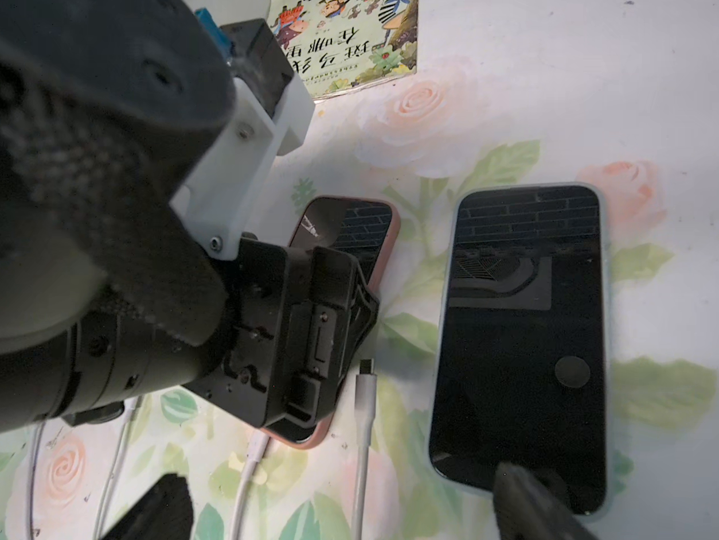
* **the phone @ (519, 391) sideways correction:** right 8.5 centimeters
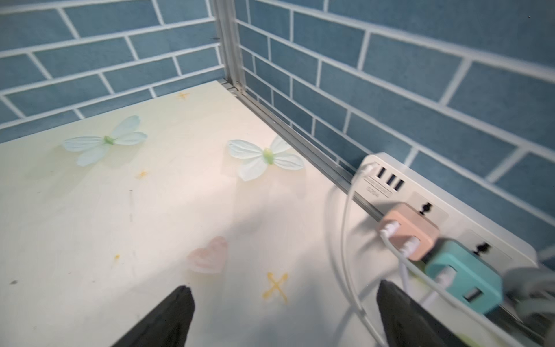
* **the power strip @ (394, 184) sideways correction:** right 12.6 centimeters
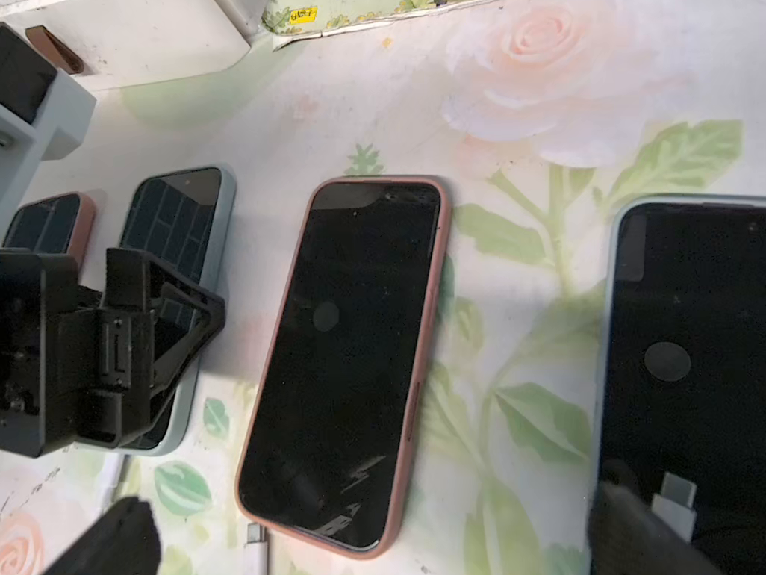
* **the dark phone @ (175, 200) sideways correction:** left 11.1 centimeters
